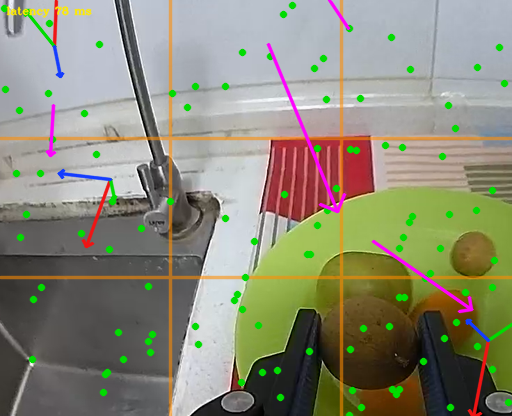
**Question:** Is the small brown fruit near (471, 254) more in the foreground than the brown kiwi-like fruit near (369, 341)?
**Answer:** nope

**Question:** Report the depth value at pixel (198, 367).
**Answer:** approximately 234 millimeters

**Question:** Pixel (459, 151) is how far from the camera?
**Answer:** approximately 336 millimeters

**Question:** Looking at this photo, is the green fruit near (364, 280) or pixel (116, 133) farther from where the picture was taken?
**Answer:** pixel (116, 133)

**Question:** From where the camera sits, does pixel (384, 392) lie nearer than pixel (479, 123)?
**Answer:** yep

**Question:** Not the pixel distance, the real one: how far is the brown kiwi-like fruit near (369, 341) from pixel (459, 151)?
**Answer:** approximately 290 millimeters

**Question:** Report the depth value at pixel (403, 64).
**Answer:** approximately 340 millimeters

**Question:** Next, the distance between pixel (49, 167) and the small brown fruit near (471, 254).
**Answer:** approximately 425 millimeters

